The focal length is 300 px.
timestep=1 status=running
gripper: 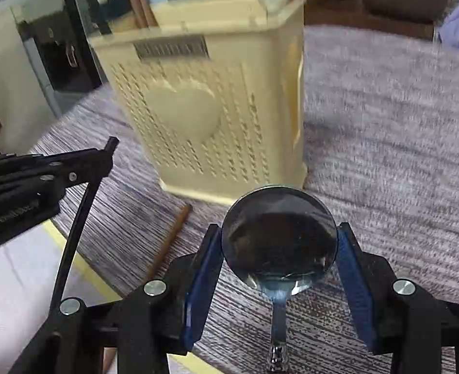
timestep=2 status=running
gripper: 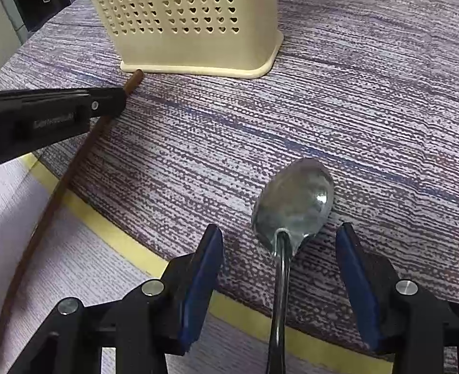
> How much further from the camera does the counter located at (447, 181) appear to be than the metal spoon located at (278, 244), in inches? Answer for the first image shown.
4.0
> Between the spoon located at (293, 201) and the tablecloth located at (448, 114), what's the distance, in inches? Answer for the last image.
4.7
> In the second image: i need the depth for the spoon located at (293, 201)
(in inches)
4.8
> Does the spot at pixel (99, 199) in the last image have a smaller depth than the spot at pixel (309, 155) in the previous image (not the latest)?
Yes
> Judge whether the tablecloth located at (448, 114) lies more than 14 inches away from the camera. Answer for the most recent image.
No
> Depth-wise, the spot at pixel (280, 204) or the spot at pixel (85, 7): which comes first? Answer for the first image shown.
spot at pixel (280, 204)
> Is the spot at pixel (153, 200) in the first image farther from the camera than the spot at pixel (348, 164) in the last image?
Yes
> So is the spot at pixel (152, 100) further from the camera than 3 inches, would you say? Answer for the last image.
Yes
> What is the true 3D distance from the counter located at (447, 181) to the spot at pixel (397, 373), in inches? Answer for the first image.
9.1
